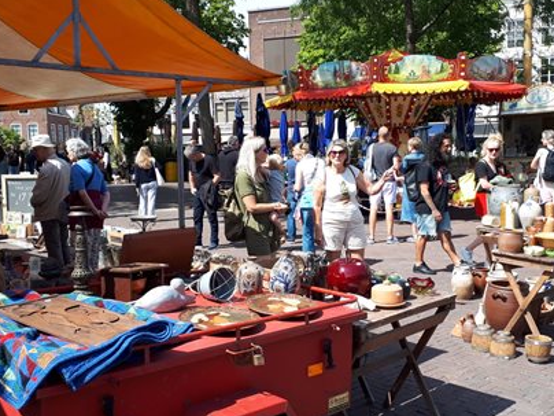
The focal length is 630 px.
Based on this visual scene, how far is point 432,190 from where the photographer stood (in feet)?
25.3

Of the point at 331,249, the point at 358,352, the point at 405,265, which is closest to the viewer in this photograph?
the point at 358,352

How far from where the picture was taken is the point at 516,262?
539 cm

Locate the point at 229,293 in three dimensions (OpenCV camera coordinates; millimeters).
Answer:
(-279, 502, 3724)

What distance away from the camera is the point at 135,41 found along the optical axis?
513cm

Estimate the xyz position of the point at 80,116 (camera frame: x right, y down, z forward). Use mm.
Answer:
(-15865, -7404, 50910)

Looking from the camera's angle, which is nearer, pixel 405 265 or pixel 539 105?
pixel 405 265

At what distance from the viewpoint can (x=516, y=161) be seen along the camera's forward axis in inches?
798

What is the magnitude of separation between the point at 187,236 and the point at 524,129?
21.4 meters

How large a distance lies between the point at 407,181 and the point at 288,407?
5.89 meters

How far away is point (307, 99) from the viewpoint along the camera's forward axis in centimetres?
1570

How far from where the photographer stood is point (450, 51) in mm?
26849

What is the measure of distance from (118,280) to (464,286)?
175 inches

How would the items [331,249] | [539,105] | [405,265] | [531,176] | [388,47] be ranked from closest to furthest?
[331,249] → [405,265] → [531,176] → [539,105] → [388,47]

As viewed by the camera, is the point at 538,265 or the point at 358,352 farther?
the point at 538,265

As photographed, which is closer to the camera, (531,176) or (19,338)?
(19,338)

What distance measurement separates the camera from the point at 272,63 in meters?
46.8

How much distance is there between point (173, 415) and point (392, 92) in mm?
12402

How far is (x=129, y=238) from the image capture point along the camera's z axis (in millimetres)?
4000

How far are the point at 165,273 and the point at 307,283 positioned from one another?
921 mm

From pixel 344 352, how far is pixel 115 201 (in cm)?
1815

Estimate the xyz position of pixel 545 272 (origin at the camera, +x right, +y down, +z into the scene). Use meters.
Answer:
(2.22, 0.53, 5.24)

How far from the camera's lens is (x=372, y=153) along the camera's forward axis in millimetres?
11843
